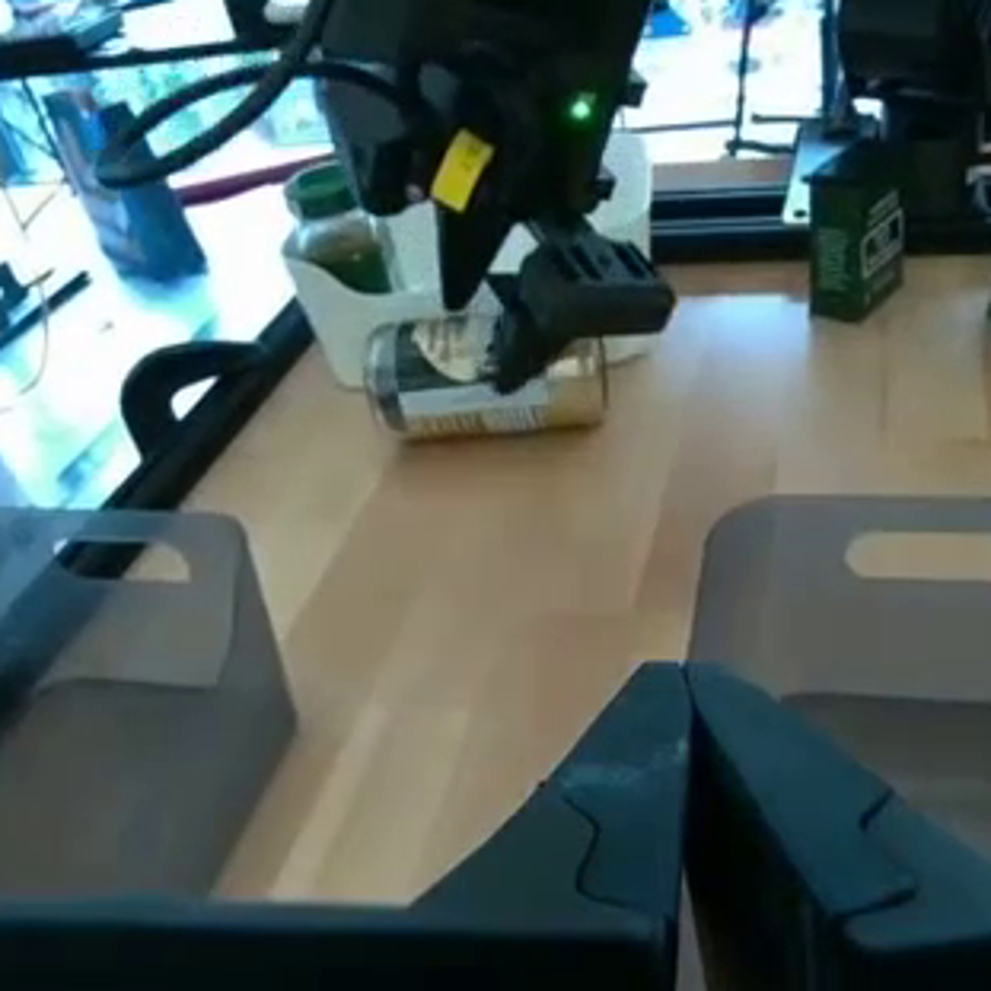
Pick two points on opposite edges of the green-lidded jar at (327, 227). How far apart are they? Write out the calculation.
Real span ≈ 4.3 cm
Edges: (297, 227), (383, 227)
Apparent span = 383 - 297 = 86 px
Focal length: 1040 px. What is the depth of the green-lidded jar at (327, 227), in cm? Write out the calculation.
Depth = focal length * real span / apparent span = 1040 * 4.3 / 86 = 52.0 cm
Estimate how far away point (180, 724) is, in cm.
38.6
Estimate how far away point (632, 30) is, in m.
0.369
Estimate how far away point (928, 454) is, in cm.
45.1
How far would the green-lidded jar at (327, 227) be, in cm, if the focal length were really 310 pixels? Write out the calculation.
Depth = focal length * real span / apparent span = 310 * 4.3 / 86 = 15.5 cm
